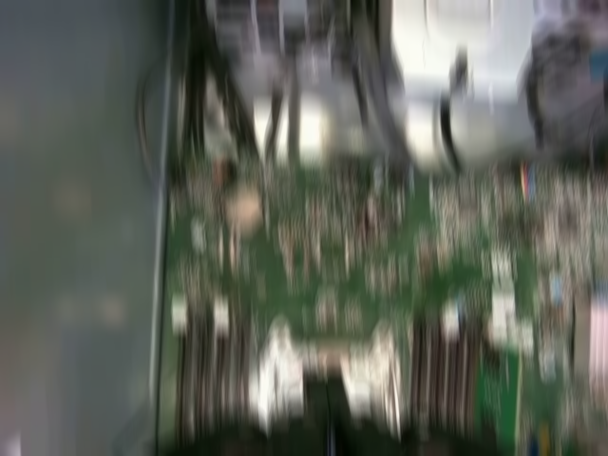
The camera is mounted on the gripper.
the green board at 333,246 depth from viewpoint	20.4 centimeters
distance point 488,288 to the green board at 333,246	8.9 centimeters
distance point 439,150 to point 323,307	11.3 centimeters
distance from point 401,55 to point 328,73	10.2 centimeters
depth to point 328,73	21.9 centimeters
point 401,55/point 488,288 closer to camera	Point 401,55
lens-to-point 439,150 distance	21.9 centimeters
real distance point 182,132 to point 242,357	12.9 centimeters
